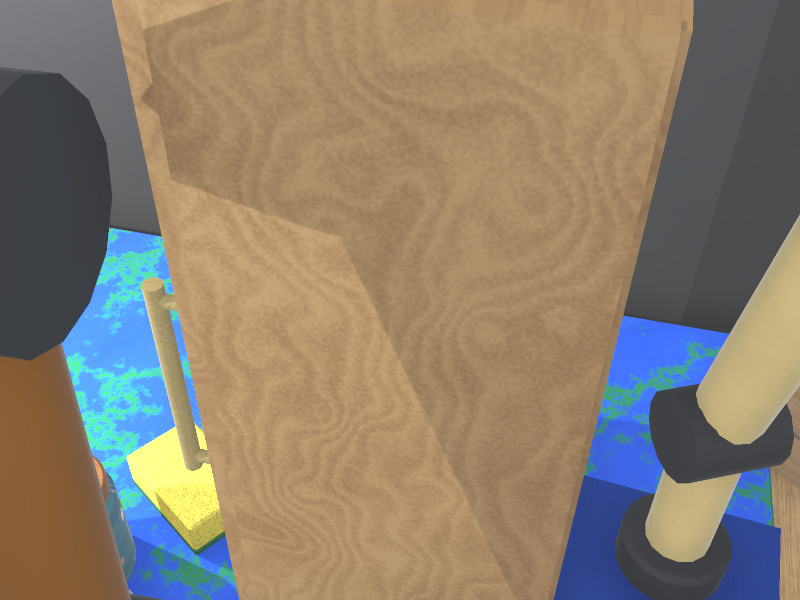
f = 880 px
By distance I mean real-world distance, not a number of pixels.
Q: Measure how far the spot at pixel x=620, y=350 and the spot at pixel x=304, y=281 are from each other.
A: approx 22.3 inches
Q: depth check: the spot at pixel x=502, y=592 beyond the spot at pixel x=6, y=421?
A: yes
Q: Estimate the distance between the camera and the spot at pixel x=138, y=384.
A: The depth is 32.4 inches.
Q: Is it the spot at pixel x=304, y=281 or the spot at pixel x=613, y=381 that's farther from the camera?
A: The spot at pixel x=613, y=381 is the more distant one.
Q: Can you tell if the spot at pixel x=283, y=403 is more than 40 inches away from the camera?
A: no
Q: The spot at pixel x=613, y=381 from the spot at pixel x=502, y=592, distance?
A: About 15.6 inches, straight-line.
